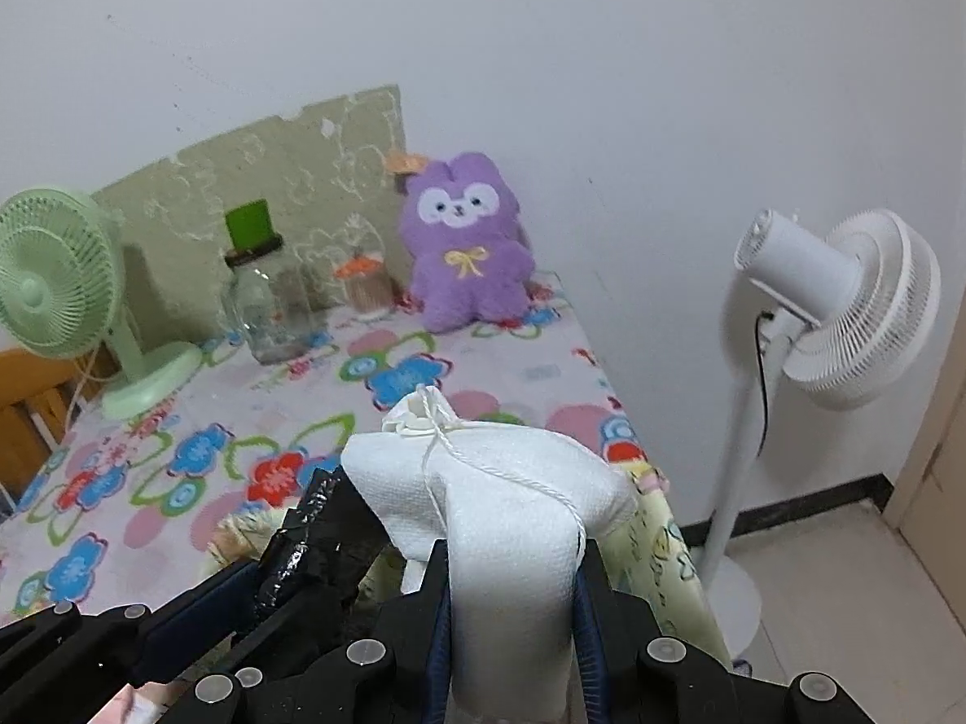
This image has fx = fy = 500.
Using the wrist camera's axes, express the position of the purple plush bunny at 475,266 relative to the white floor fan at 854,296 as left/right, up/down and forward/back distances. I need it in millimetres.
454 left / 7 up / 10 forward
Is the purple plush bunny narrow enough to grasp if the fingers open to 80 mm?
nope
